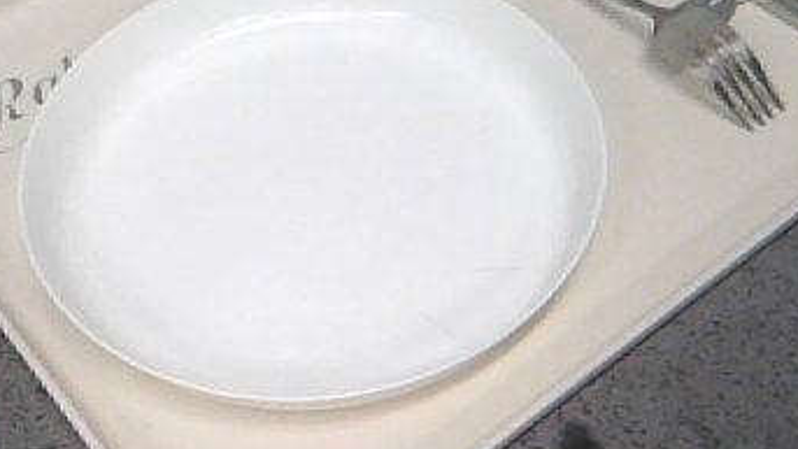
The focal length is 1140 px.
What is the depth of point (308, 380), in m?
0.330
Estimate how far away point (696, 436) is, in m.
0.314
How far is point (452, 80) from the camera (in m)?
0.398
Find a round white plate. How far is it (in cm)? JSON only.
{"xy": [315, 175], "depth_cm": 37.8}
